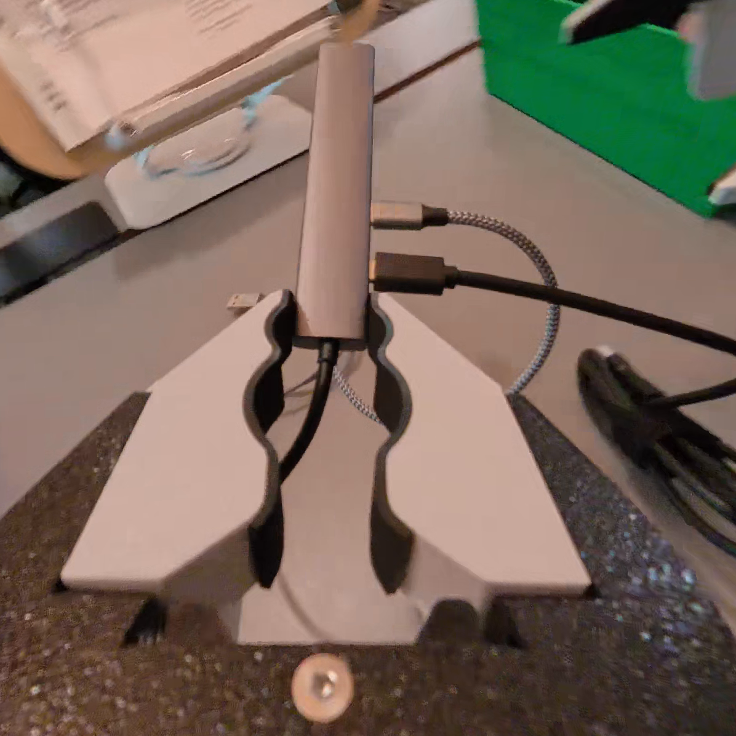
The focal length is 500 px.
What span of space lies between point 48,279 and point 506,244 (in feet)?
1.308

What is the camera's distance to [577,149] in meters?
0.407

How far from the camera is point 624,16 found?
0.139 metres

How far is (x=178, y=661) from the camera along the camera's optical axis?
52 mm

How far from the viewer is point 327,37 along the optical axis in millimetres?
392

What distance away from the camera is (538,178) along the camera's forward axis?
15.49 inches

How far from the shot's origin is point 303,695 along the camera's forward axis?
0.169ft

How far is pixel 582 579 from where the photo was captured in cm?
6.8

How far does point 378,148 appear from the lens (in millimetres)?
464

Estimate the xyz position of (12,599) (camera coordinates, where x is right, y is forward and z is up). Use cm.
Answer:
(-4.4, 5.9, -2.8)

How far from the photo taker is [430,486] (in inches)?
3.11

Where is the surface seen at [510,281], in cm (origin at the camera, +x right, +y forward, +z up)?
(4.2, 15.2, 2.7)

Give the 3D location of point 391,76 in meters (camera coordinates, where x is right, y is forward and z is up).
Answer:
(0.024, 0.556, 0.337)
